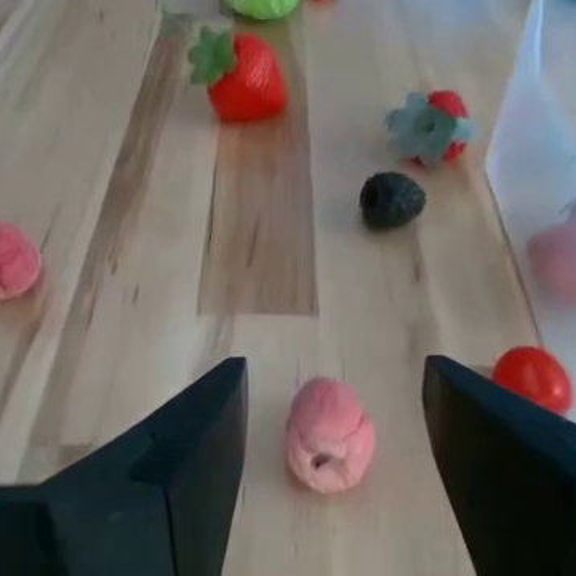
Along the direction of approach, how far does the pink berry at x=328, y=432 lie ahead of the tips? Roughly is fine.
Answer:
About 2 cm.
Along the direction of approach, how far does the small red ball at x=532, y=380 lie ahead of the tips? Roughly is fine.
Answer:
About 4 cm.
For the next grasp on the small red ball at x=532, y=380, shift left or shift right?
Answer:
right
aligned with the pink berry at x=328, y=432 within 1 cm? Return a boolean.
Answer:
False
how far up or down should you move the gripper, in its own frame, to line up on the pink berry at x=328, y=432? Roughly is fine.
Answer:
Down by 3 cm.
